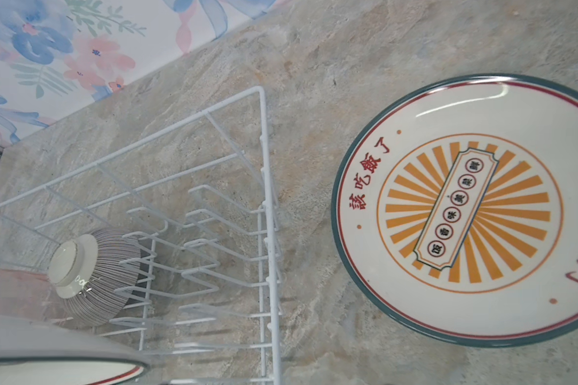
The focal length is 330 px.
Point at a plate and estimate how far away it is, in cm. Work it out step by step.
Location: (494, 191)
Edges: (494, 74), (494, 346)
Size in the image = 346 − 74 = 272 px
Real size ≈ 19.4 cm
Distance from the camera = focal length × real size ÷ size in the image = 330 × 19.4 ÷ 272 = 23.5 cm
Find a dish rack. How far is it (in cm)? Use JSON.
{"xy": [183, 189], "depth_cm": 44.1}
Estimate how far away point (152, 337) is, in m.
0.378
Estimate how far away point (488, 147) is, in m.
0.265
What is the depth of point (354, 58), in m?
0.383
